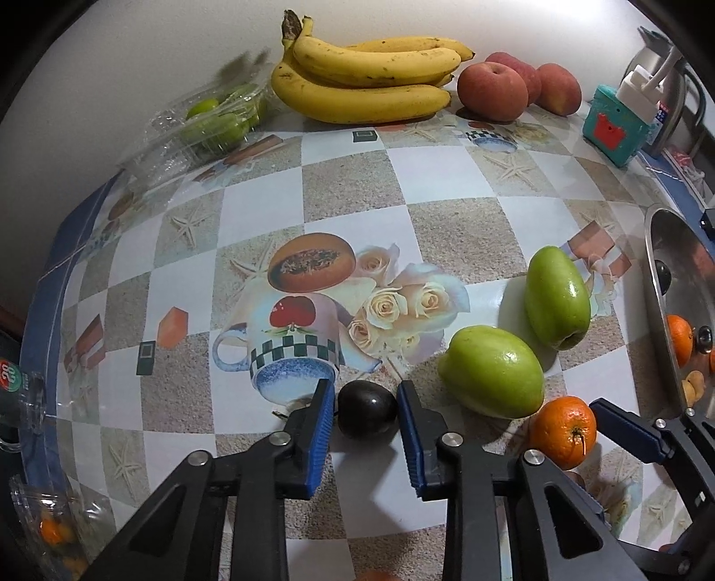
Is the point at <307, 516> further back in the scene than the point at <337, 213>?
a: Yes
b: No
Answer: b
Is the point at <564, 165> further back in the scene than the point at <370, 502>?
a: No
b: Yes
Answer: b
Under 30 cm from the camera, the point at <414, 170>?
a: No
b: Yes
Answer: b
